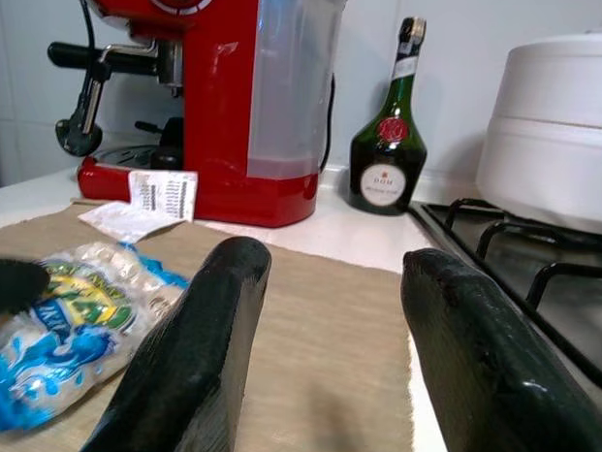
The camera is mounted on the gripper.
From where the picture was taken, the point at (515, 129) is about forty-one centimetres away.
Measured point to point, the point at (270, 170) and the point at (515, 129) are twenty-six centimetres apart.
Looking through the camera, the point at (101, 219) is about thirty-six centimetres away.
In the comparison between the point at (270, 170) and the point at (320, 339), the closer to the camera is the point at (320, 339).
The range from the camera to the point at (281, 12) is thirty-six centimetres.
